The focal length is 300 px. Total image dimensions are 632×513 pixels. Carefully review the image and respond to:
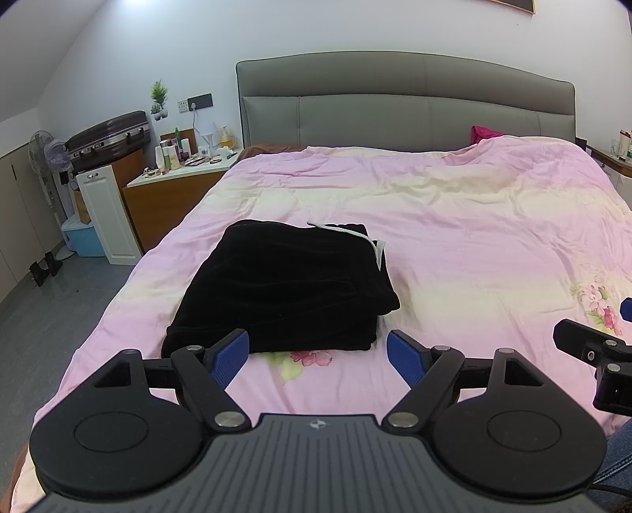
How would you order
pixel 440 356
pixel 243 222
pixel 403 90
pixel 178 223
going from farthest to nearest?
pixel 178 223 > pixel 403 90 > pixel 243 222 > pixel 440 356

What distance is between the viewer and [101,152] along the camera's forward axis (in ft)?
4.328

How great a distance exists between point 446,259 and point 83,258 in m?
2.543

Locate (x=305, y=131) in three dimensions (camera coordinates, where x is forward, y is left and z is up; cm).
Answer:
(132.7, 4.4, 62.5)

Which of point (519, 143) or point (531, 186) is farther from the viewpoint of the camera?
point (519, 143)

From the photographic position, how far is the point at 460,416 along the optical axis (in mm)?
56

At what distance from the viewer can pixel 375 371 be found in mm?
371

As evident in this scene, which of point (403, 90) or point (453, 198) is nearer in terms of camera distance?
point (453, 198)

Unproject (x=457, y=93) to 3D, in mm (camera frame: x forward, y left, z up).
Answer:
(1138, -701, 816)

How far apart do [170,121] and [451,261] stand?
5.934 feet

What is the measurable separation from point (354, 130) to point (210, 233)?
2.996ft

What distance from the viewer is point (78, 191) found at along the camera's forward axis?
149.7cm

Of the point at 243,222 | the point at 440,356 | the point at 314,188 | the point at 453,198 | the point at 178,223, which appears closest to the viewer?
the point at 440,356

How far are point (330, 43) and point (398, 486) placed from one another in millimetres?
1666

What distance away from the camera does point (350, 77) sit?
1212 millimetres

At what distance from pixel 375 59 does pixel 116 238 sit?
1.839 metres

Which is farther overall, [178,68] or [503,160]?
[178,68]

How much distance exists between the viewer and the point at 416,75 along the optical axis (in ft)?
3.754

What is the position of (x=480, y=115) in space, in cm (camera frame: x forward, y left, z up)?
(113.2, -81.2, 70.5)

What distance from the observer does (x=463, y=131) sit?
3.821 ft

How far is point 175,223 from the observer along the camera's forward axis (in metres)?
1.462

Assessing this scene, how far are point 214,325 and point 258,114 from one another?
1.287 metres

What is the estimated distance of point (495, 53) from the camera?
42.09 inches
